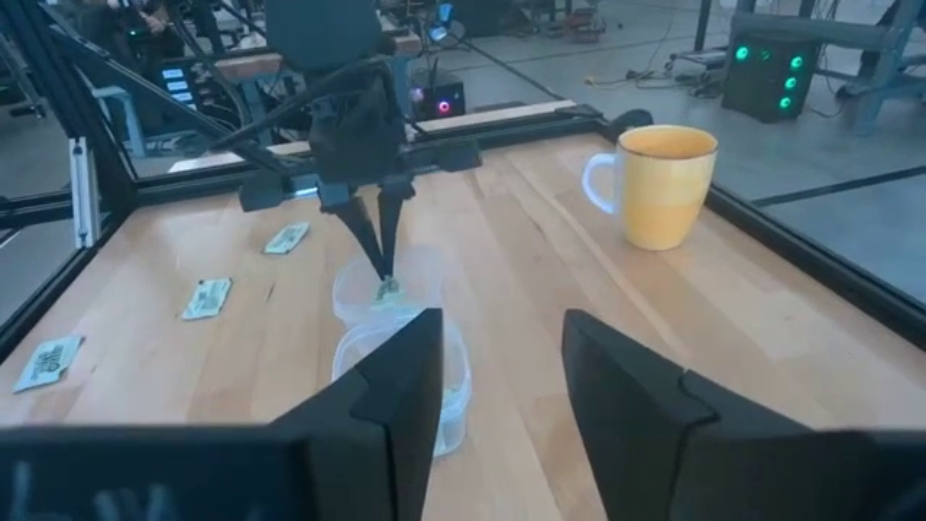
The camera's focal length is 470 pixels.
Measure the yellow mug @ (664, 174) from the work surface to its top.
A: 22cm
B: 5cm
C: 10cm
C
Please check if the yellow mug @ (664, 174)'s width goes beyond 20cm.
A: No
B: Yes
A
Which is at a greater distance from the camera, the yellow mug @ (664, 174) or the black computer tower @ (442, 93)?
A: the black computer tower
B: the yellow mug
A
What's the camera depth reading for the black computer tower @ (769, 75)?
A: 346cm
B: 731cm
A
